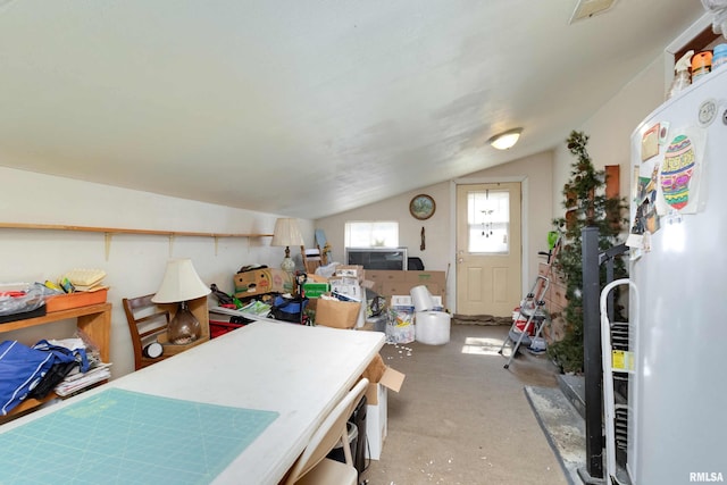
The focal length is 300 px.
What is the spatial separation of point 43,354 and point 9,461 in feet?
2.31

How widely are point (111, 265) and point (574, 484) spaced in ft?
9.10

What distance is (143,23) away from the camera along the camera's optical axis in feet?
2.63

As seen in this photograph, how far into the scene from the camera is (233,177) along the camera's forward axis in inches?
82.8

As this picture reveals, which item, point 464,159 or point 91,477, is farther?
point 464,159

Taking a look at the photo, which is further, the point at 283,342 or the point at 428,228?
the point at 428,228

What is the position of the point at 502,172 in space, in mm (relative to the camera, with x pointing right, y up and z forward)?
(2092, 1059, 4539)

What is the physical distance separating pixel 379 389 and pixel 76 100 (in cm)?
182

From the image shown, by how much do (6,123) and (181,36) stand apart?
2.45 feet

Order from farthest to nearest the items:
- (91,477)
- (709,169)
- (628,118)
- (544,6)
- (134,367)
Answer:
1. (628,118)
2. (134,367)
3. (544,6)
4. (709,169)
5. (91,477)

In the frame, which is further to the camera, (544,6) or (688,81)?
(544,6)

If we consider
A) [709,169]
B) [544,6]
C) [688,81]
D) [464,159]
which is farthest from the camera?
[464,159]

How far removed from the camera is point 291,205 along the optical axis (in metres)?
3.38

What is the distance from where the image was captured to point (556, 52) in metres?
1.71

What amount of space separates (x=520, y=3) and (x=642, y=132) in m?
0.70

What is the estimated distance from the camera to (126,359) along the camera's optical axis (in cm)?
190

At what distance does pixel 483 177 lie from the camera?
460cm

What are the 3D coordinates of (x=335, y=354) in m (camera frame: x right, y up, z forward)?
(-0.12, -0.50, 1.33)

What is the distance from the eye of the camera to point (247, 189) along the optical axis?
2422 mm

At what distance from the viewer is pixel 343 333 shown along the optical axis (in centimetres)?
167

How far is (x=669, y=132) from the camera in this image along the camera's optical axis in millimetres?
1025

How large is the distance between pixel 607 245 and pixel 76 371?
10.7 feet

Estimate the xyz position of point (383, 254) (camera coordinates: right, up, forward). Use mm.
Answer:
(306, -193, 4652)
